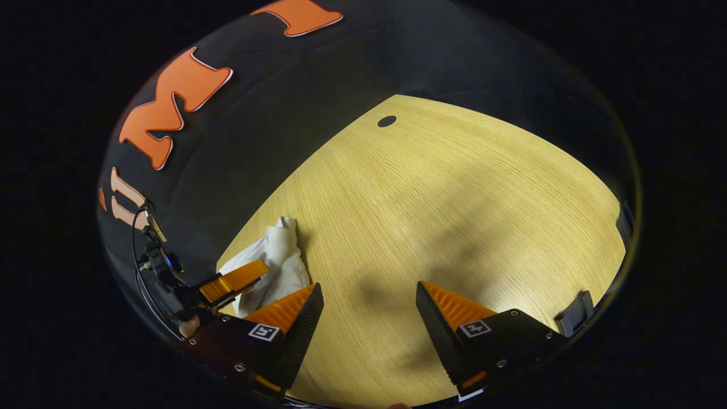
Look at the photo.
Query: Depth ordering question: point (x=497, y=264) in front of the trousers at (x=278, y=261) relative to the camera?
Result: Yes.
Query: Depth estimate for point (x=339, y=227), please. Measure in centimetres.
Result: 31.9
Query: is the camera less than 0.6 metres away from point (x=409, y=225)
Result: Yes.
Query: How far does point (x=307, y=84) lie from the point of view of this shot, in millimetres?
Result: 373
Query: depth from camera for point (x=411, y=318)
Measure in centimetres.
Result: 17.7
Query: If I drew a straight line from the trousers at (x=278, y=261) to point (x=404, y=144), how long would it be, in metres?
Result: 0.352
